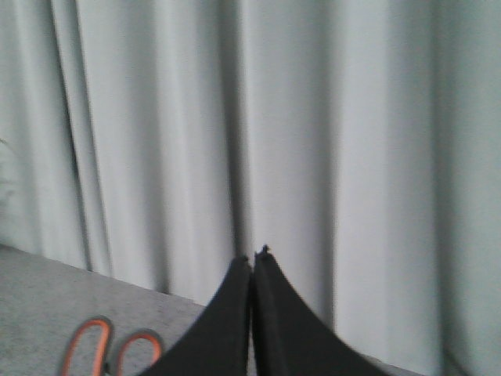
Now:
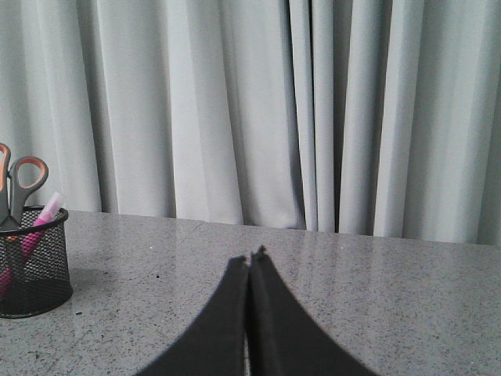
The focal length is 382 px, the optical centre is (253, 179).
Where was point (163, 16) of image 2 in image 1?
[334, 59]
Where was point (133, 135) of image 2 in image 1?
[281, 223]
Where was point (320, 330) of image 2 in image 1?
on the gripper
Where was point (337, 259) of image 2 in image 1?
out of view
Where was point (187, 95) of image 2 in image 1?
[367, 179]
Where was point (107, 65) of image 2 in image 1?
[252, 132]
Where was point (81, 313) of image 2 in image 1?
out of view
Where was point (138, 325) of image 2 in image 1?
out of view
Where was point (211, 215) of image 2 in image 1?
[393, 354]
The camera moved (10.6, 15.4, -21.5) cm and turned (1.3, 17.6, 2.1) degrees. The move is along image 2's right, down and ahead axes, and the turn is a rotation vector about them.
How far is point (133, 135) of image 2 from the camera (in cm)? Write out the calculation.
Match in image 1: (281, 223)
Lens distortion: small
Corrected for the turn = (281, 223) rotated by (-1.3, -17.6, -2.1) degrees = (164, 234)
Shift in y = 234 - 135 = 99 px
Pixels from centre = 234 - 179 = 55 px
Depth = (focal length * move down - pixels from centre * move ahead) / shift = (382 * 15.4 - 55 * (-21.5)) / 99 = (5882.8 - (-1182.5)) / 99 = 7065.3 / 99 = 71.4 cm
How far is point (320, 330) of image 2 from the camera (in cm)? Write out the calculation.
Match in image 1: it moves with the camera, so can't triangulate
Depth by eye: about 7.4 cm
